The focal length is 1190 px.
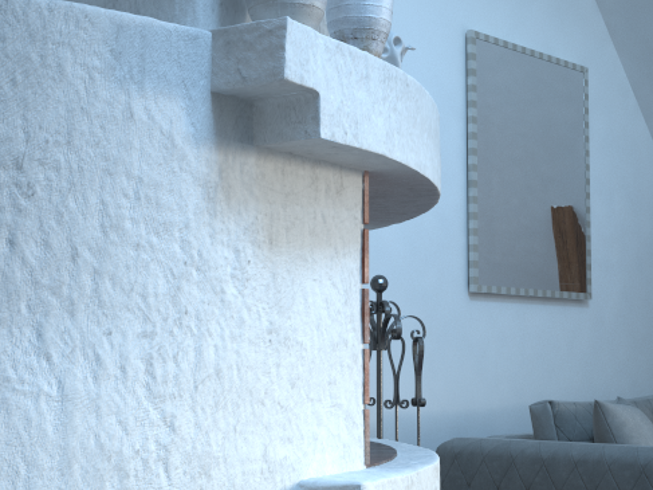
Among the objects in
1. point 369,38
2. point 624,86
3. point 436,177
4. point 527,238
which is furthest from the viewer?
point 624,86

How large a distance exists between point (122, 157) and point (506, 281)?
11.1 feet

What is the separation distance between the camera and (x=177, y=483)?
2283 millimetres

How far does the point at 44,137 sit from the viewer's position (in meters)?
2.23

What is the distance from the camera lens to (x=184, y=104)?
95.3 inches

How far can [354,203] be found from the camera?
2.84 m

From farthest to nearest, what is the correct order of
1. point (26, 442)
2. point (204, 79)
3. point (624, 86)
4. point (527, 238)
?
point (624, 86) → point (527, 238) → point (204, 79) → point (26, 442)

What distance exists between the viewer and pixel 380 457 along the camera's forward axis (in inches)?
122

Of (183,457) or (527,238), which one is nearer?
(183,457)

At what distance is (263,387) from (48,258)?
56 cm

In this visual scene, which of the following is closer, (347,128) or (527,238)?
(347,128)

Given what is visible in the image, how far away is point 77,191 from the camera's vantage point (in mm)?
2257

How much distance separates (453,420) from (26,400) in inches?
129

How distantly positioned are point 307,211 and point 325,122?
28cm

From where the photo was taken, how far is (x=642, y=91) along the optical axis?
252 inches

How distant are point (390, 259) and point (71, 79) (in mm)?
2800

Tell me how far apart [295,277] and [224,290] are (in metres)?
0.23

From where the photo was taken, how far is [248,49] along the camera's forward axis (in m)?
2.42

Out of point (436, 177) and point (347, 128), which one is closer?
point (347, 128)

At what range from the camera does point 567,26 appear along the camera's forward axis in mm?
6021

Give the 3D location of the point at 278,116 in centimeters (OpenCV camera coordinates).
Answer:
(-10, -27, 251)

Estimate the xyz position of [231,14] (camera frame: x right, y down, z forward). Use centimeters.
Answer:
(-20, -49, 256)

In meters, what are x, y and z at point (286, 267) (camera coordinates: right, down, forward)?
(-0.09, 0.05, 2.61)
